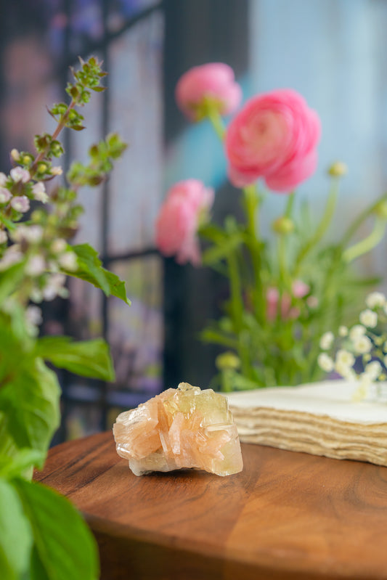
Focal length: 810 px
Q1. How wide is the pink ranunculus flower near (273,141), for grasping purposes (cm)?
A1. 5.6

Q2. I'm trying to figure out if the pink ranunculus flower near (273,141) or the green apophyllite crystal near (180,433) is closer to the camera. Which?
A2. green apophyllite crystal

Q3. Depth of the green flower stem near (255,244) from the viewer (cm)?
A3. 52.5

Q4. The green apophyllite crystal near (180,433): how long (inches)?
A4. 1.9

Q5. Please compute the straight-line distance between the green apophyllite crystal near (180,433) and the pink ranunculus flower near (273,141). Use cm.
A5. 22.3

